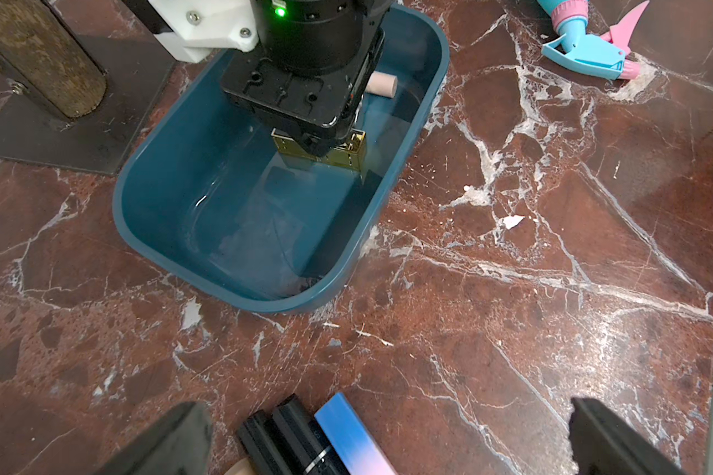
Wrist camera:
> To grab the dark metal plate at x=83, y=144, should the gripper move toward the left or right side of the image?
left
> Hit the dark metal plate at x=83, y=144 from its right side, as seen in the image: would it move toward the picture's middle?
no
